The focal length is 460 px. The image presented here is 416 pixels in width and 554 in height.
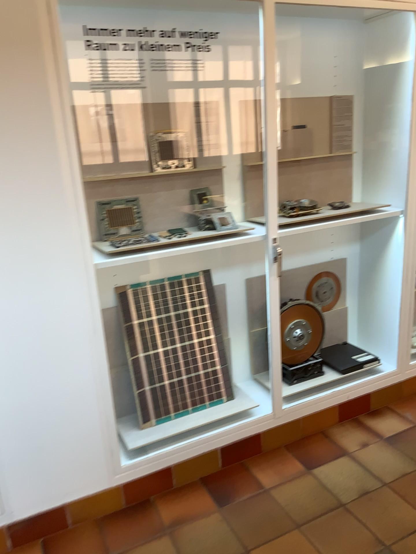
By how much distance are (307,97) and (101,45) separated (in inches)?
44.8

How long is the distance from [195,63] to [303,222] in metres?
0.93

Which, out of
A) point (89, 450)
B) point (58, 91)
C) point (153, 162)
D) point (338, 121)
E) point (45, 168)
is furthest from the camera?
point (338, 121)

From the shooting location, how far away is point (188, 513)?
80.9 inches

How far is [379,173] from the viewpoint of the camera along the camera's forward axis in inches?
104

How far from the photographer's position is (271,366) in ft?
7.66

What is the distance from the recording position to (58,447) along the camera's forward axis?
193 centimetres

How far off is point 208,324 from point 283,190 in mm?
852

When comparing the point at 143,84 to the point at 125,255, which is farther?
the point at 143,84

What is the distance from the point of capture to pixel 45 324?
178cm

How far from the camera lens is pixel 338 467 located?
7.44 feet

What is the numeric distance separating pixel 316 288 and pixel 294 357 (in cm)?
44

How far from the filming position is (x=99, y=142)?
6.80 feet

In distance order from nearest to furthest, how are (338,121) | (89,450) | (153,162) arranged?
(89,450) < (153,162) < (338,121)

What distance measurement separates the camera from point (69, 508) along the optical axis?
2002 millimetres

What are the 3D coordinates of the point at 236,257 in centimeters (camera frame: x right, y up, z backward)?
(16, 8, -259)

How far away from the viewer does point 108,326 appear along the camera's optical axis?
2297 millimetres

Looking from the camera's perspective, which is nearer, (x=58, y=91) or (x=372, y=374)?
(x=58, y=91)

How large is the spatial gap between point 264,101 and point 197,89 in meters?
0.34

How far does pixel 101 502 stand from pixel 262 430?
0.85m

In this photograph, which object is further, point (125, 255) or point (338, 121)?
point (338, 121)

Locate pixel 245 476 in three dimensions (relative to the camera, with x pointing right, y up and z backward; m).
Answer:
(0.18, -1.00, -2.25)

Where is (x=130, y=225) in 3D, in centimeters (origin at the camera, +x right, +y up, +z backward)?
(-37, 22, -219)
